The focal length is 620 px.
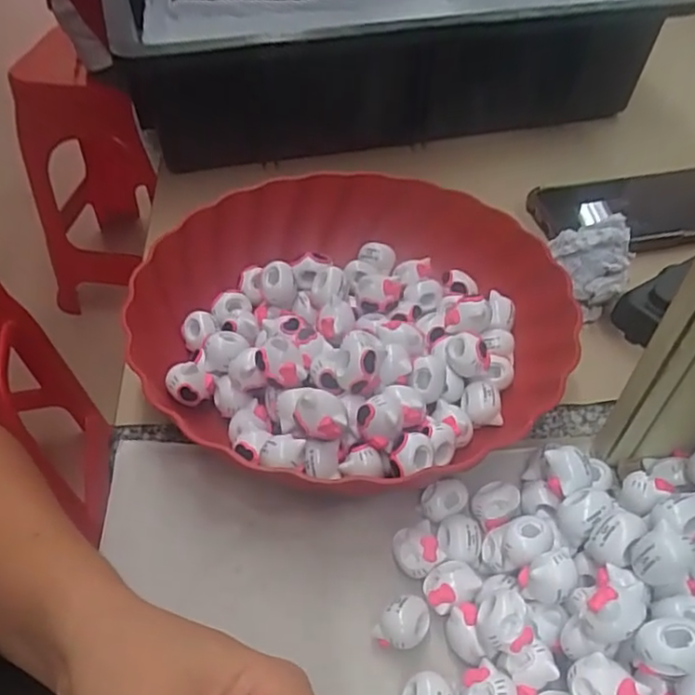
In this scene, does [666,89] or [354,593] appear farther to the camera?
[666,89]

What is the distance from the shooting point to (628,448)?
310mm

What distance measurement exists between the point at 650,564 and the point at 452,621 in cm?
8.5

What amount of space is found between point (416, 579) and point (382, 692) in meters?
0.055

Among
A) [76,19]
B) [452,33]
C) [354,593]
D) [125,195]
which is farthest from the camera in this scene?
[125,195]

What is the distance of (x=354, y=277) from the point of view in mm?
416

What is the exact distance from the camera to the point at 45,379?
3.658 ft

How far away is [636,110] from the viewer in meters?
0.591

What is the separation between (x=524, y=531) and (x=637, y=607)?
58mm

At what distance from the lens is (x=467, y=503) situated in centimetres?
30.3

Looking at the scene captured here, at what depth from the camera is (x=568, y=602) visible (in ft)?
0.833

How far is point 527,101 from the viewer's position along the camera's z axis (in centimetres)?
57.6

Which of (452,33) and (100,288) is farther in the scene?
(100,288)

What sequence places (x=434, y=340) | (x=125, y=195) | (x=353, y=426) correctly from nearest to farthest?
(x=353, y=426) → (x=434, y=340) → (x=125, y=195)

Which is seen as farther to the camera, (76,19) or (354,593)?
(76,19)

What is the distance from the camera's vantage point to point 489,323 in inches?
14.83

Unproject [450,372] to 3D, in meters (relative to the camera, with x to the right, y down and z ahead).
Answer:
(0.058, 0.018, 0.351)

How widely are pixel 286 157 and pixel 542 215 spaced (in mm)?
209

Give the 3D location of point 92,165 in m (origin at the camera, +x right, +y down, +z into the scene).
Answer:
(-0.631, -0.421, 1.669)

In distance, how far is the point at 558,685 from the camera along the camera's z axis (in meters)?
0.235

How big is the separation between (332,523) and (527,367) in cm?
15.0

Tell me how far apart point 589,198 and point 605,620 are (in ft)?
1.262

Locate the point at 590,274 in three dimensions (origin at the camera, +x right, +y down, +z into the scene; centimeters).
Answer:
(15.2, -3.9, 40.6)
